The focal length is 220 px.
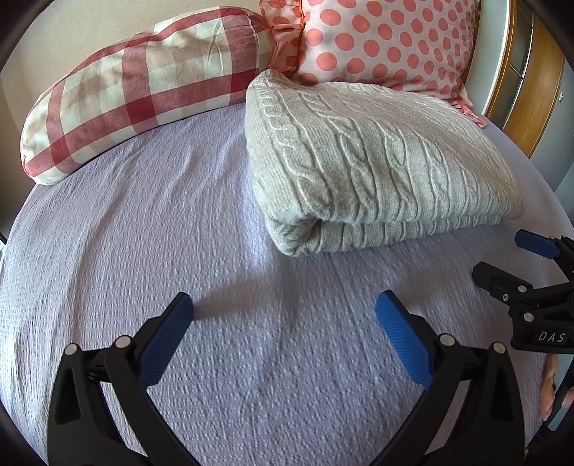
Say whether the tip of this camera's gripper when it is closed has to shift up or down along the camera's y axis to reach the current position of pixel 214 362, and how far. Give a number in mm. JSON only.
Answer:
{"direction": "down", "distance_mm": 29}

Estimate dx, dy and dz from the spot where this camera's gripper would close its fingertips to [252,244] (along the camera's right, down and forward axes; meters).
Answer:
(-0.020, -0.029, 0.002)

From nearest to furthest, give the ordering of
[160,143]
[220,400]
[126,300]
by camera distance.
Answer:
[220,400]
[126,300]
[160,143]

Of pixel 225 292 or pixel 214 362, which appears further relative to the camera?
pixel 225 292

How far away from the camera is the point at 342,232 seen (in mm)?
122

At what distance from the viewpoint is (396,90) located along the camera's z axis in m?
0.286

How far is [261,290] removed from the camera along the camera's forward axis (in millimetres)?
117

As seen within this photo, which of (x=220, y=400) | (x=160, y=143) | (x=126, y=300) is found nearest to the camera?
(x=220, y=400)

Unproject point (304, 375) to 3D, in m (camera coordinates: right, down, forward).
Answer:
(0.009, 0.068, 0.091)

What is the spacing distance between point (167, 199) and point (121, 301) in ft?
0.279

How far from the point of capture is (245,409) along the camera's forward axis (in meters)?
0.080

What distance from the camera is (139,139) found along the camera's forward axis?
0.213 m

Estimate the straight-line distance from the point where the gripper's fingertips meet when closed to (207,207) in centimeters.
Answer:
8.0

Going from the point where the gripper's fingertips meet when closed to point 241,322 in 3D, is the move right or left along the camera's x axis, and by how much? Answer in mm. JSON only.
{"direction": "left", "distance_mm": 22}

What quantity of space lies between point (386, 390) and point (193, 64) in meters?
0.331

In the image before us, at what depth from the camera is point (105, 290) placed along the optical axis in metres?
0.108

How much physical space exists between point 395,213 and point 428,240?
52mm

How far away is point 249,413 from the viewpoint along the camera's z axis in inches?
3.11

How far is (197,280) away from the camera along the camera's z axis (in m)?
0.119

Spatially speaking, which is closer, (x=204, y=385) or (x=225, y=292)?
(x=204, y=385)

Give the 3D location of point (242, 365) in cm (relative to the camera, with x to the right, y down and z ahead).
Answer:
(-2.1, 6.4, 9.3)

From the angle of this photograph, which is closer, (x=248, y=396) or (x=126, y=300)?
(x=248, y=396)

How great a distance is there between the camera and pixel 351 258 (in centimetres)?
12.9

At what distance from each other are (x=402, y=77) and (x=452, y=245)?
0.300m

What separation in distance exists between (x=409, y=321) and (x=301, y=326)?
0.174 feet

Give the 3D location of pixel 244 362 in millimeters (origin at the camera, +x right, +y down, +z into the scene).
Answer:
(-20, 63, 93)

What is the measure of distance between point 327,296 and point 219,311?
0.059 m
